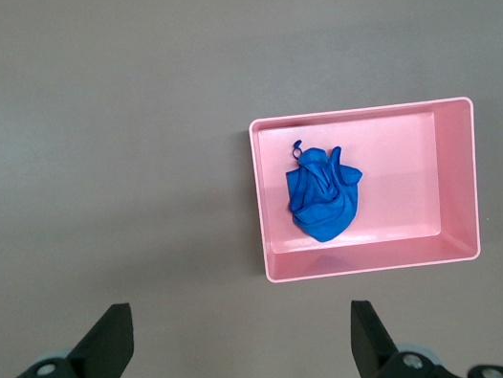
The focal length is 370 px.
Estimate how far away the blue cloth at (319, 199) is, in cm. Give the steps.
True span ≈ 13.9 cm
Edges: (314, 237), (326, 156)
Span in the image = √((326 − 314)² + (237 − 156)²) = 82 px
Depth = focal length × true span / span in the image = 370 × 13.9 / 82 = 62.7 cm
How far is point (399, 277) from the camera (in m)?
0.65
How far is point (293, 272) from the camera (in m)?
0.58
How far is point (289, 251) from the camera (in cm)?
64.8
